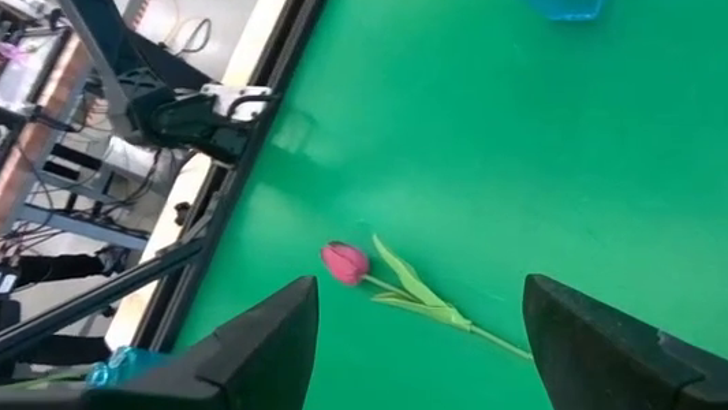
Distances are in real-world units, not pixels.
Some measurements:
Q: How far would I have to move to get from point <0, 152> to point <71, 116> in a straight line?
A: They're about 8.9 inches apart.
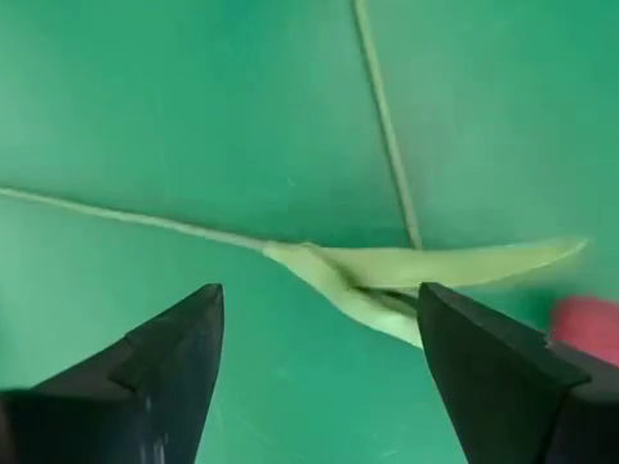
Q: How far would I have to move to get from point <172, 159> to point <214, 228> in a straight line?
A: They're about 1.5 inches apart.
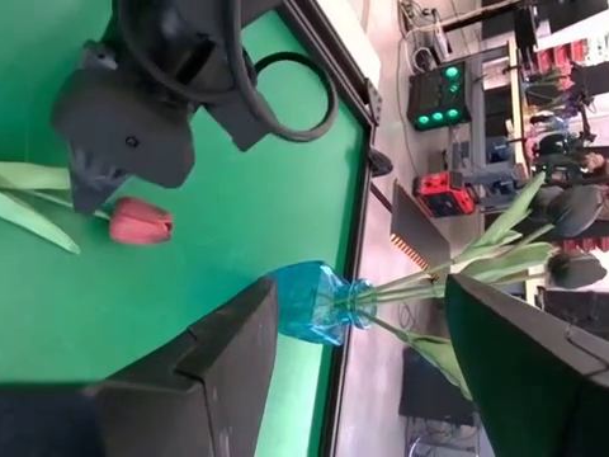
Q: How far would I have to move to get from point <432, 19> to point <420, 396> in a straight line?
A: They're about 141.6 inches apart.
